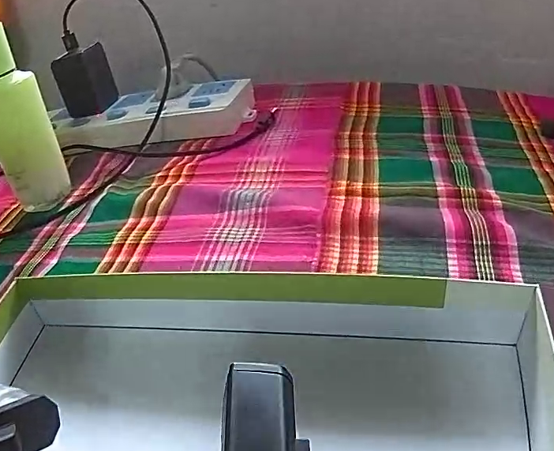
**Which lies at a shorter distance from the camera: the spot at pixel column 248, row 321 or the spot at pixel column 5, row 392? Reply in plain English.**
For the spot at pixel column 248, row 321 versus the spot at pixel column 5, row 392, closer to the camera is the spot at pixel column 5, row 392.

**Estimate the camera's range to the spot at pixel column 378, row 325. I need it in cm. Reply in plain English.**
The scene depth at the spot at pixel column 378, row 325 is 19.6 centimetres.

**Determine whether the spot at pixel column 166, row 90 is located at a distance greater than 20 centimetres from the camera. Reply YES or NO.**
YES

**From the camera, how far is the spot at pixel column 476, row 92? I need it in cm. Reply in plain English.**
From the viewpoint of this photo, the spot at pixel column 476, row 92 is 43.3 centimetres away.

